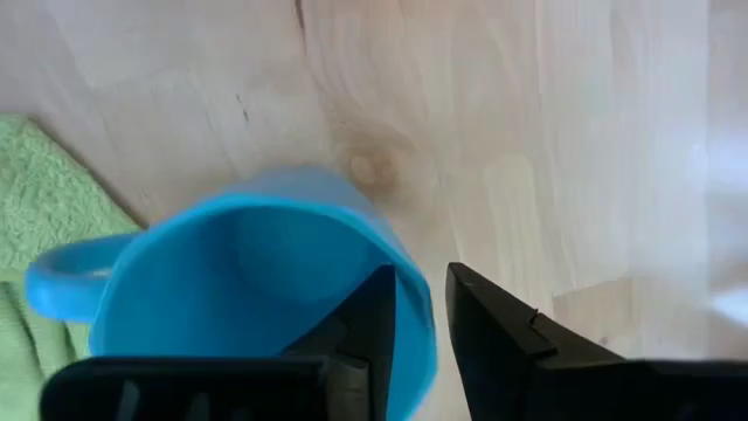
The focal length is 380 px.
**Question:** Would turning the camera left swing it toward or away from the handle near 53,290?
A) toward
B) away from
**Answer:** A)

**Question:** Would you agree or disagree that, from the camera's view, the light blue mug near 214,285 is not on the gripper's left?
A) agree
B) disagree
**Answer:** B)

**Question:** If the image is given a quarter turn clockwise, would the handle near 53,290 end up below or above the light blue mug near 214,285?
A) below
B) above
**Answer:** B)

**Question:** In 'the light blue mug near 214,285 is ___ the camera than the handle near 53,290', which phrase, closer to or farther from, would make the sentence right?
A) farther from
B) closer to
**Answer:** A)

**Question:** If the rule is 'grab the light blue mug near 214,285 unless it is closer to the camera than the handle near 53,290', should the light blue mug near 214,285 be grabbed?
A) no
B) yes
**Answer:** B)

